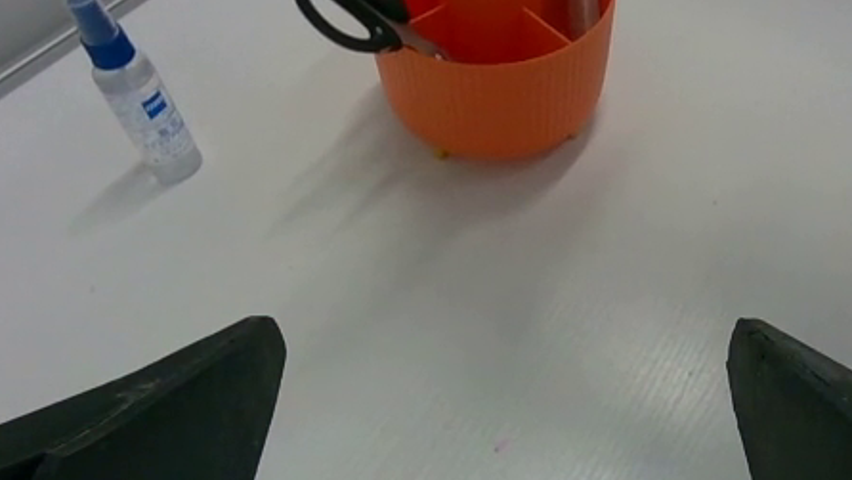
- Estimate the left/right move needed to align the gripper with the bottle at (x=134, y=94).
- Left by 0.215 meters
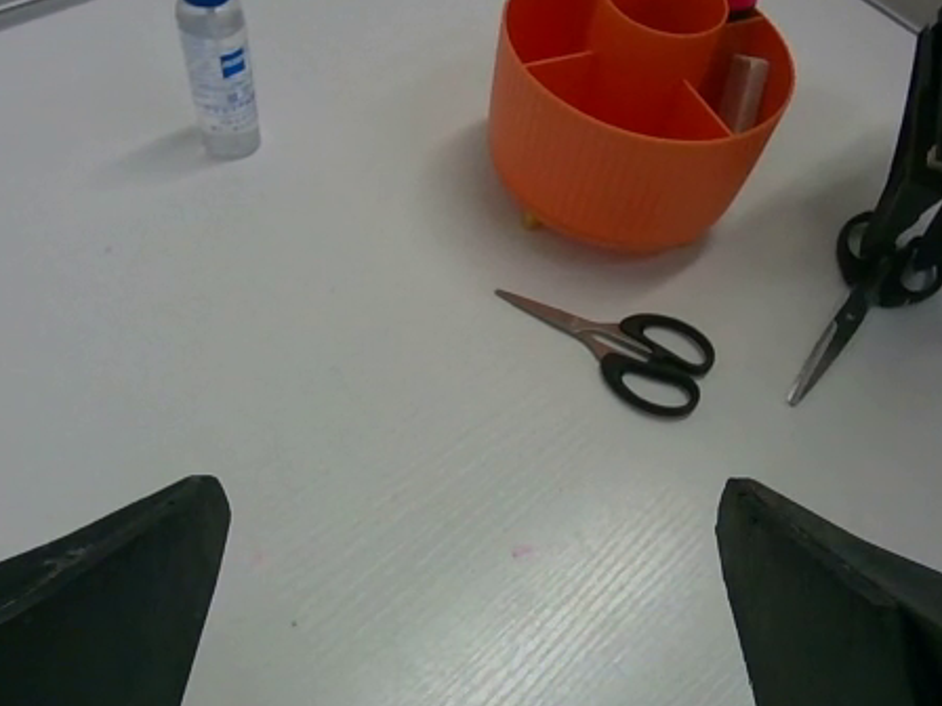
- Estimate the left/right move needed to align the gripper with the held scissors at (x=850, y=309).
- Right by 0.199 meters
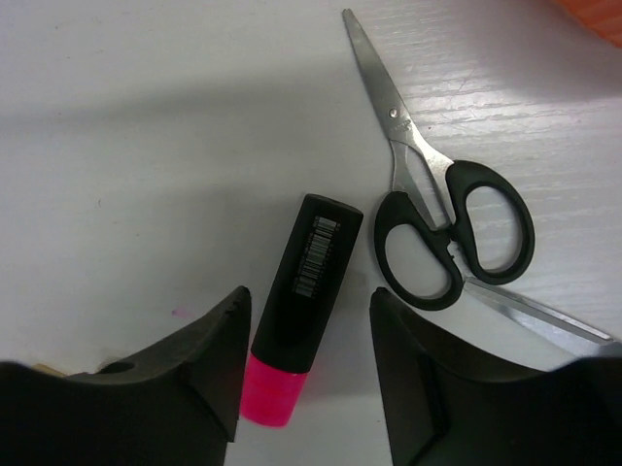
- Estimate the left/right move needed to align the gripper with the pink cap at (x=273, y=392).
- Left by 0.016 meters
